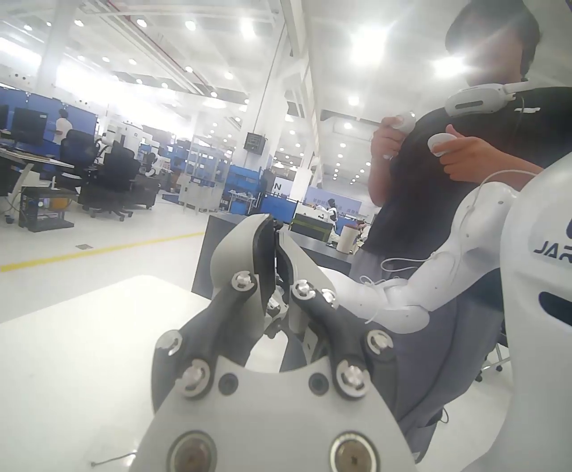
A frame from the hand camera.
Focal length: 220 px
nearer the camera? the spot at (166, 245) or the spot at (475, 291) The spot at (475, 291) is closer.
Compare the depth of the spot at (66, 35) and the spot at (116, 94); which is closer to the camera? Should be the spot at (66, 35).
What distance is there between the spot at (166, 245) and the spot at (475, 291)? Around 3.22 meters, point to point.
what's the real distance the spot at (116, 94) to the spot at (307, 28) Around 5.92 meters.
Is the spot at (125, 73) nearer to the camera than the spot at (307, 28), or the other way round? The nearer one is the spot at (307, 28).
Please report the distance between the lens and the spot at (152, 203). About 4.60 meters.
